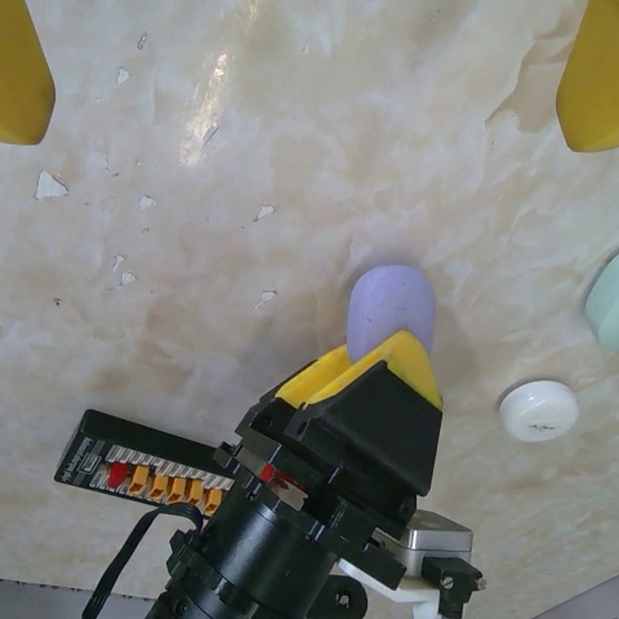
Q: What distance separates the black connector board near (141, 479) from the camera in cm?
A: 34.4 cm
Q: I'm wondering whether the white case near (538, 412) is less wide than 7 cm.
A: yes
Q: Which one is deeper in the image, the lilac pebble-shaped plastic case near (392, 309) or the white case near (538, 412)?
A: the white case
